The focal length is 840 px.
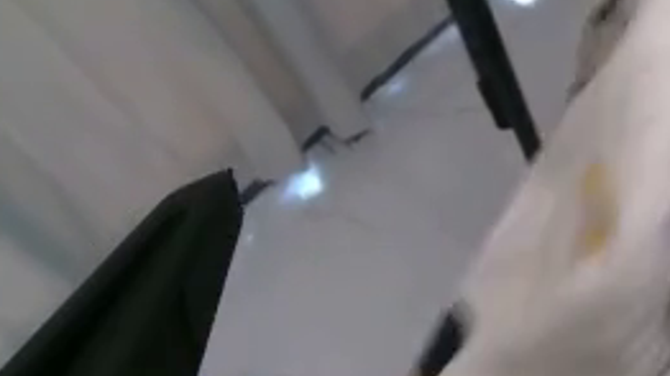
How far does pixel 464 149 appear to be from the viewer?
5.007 feet

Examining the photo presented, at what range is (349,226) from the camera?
60.12 inches

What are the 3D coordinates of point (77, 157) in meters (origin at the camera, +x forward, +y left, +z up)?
(1.494, 0.420, 0.050)

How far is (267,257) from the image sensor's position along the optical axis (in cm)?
156.4

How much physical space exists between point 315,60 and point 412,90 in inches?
9.54

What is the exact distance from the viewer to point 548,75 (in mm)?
1558

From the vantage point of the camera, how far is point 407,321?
134.0 centimetres

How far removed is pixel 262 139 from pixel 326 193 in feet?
0.503

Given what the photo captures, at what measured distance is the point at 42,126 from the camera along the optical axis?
1442mm

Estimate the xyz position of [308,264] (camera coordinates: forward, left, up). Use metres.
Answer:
(1.510, 0.042, -0.138)

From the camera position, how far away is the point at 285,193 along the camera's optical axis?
5.391 ft

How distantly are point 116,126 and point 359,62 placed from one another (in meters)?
0.469

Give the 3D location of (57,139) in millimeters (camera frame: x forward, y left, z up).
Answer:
(1462, 442, 77)

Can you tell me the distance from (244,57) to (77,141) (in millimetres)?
308

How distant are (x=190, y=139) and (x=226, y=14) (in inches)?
10.18

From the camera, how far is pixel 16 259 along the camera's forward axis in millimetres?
1463

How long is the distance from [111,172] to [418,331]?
609 mm

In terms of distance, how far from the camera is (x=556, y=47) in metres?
1.598
